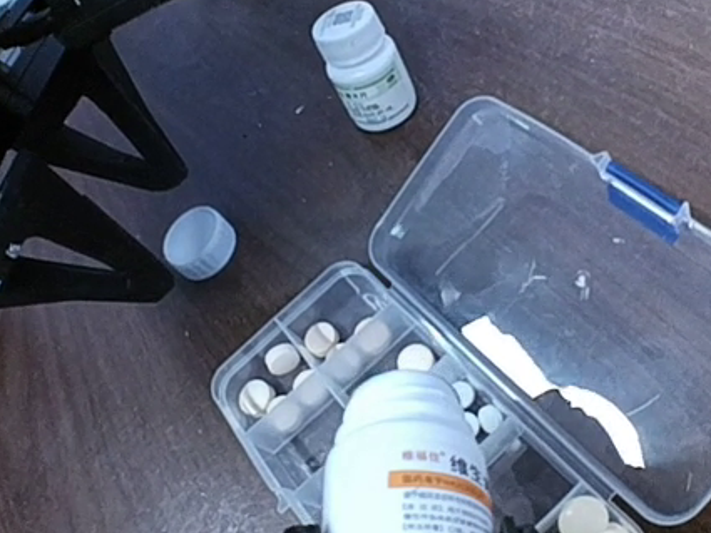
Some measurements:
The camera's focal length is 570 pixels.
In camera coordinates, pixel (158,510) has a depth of 7.2 inches.
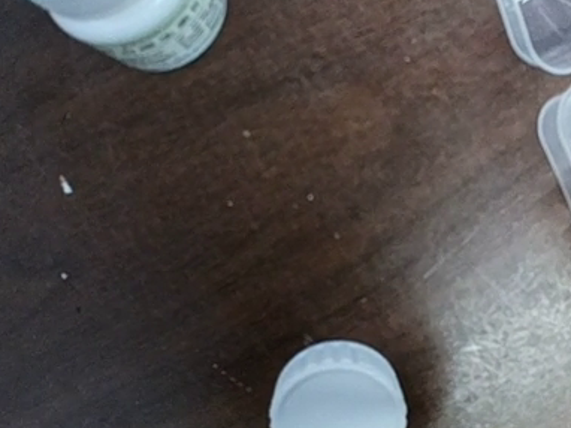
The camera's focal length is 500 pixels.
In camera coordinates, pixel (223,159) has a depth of 4.3 inches.
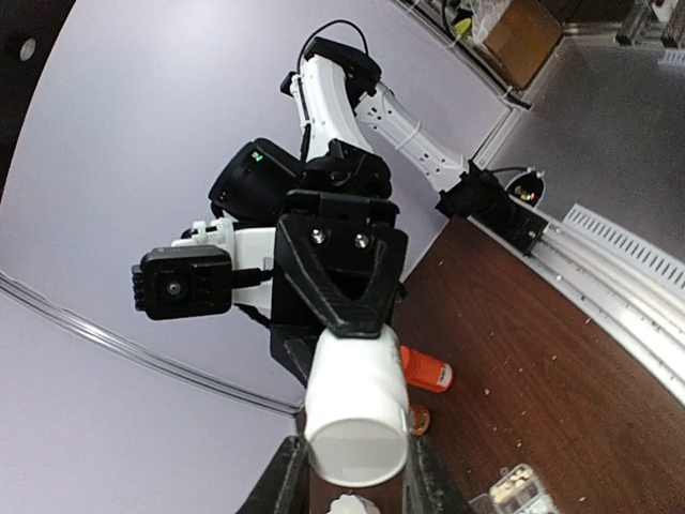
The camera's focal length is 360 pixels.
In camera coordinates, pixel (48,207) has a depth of 24.4 inches.
